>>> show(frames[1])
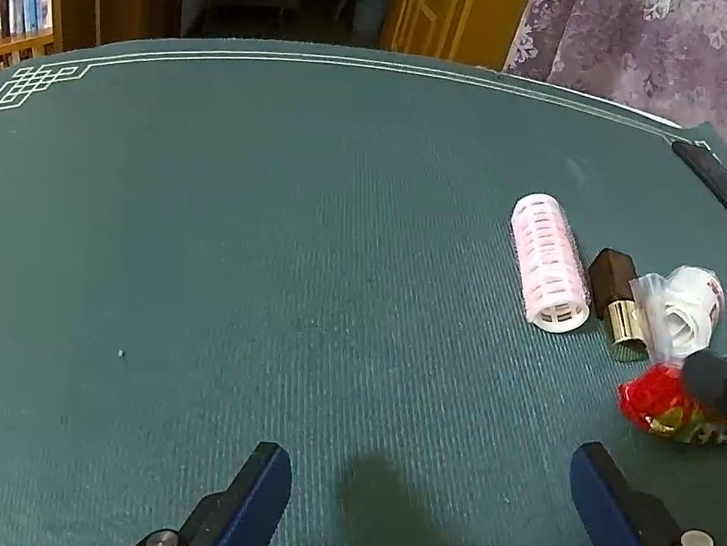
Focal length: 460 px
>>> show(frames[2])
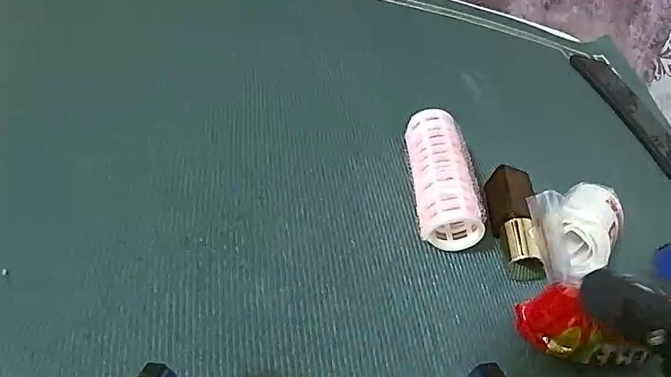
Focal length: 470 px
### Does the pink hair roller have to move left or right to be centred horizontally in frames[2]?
left

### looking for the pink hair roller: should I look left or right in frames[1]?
right

